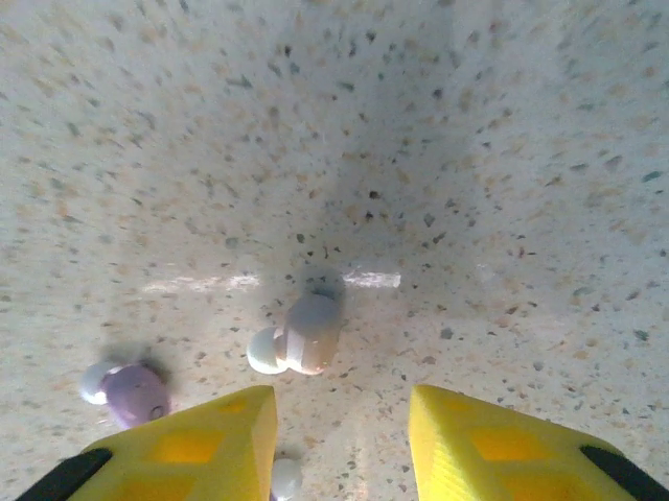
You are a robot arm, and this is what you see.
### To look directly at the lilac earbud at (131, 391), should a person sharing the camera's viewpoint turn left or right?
left

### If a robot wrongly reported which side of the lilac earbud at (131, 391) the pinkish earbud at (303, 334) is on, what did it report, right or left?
left

